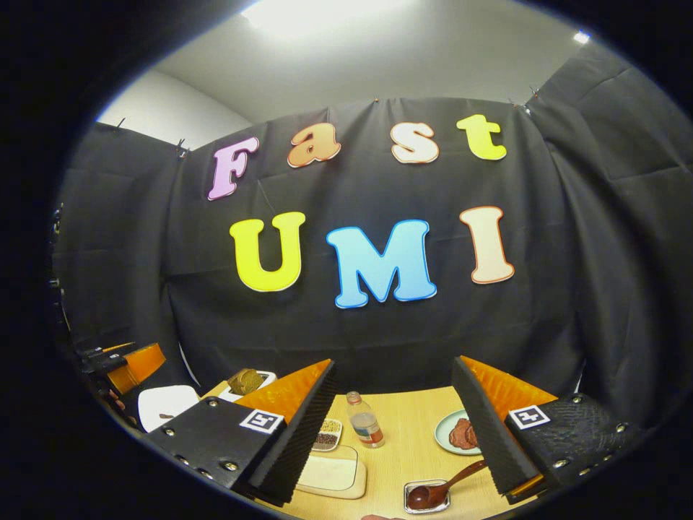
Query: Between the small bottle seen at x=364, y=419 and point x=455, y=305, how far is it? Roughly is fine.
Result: 51 cm
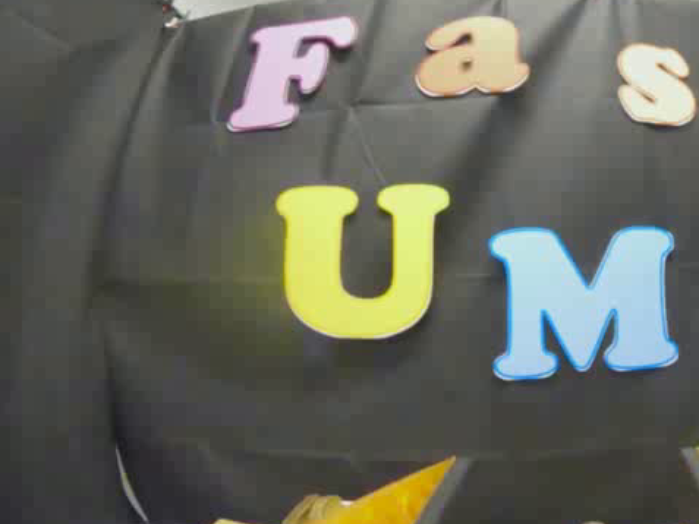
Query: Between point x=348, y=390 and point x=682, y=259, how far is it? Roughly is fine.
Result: 74 cm
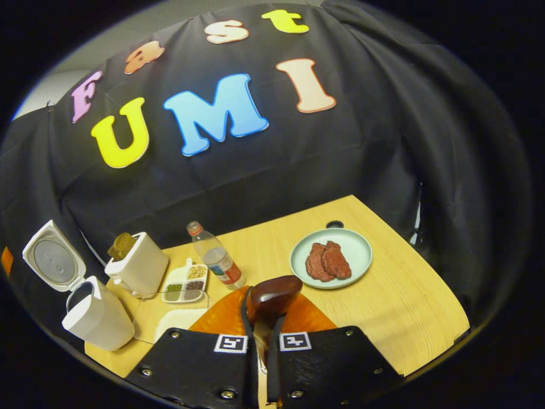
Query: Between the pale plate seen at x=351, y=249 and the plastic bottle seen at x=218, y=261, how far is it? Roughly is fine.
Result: 31 cm
